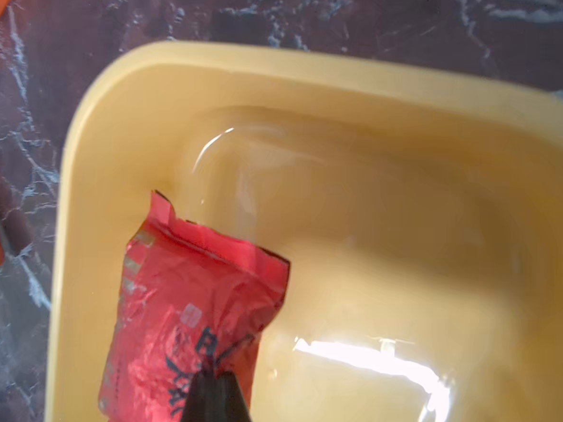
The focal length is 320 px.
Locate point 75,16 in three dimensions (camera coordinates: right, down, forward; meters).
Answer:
(-0.131, -0.116, 0.180)

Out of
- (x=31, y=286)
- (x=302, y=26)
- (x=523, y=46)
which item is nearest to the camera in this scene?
(x=523, y=46)

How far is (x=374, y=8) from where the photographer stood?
0.126 metres

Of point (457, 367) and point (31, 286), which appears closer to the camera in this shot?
point (457, 367)

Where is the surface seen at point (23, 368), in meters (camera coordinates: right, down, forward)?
(-0.247, 0.143, 0.266)

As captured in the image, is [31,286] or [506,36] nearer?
[506,36]

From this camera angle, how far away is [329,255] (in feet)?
0.462

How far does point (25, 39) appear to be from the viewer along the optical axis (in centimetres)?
20.1

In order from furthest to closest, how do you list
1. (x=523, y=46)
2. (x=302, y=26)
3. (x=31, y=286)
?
(x=31, y=286) → (x=302, y=26) → (x=523, y=46)

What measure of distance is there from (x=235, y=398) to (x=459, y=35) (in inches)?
4.93

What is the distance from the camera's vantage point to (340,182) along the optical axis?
13.5 cm

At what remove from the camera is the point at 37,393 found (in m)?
0.261

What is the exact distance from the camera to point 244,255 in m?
0.096

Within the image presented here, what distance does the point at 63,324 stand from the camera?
0.120 metres

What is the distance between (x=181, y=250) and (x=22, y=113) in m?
0.223

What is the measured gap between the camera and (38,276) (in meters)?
0.235

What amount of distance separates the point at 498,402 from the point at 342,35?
0.132m

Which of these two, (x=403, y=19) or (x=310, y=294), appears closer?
(x=403, y=19)

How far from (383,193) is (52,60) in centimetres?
22.4

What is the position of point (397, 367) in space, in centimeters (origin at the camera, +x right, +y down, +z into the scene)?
(4.2, 5.6, 13.8)

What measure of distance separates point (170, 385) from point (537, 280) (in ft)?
0.380

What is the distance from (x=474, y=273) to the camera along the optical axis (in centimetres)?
12.5
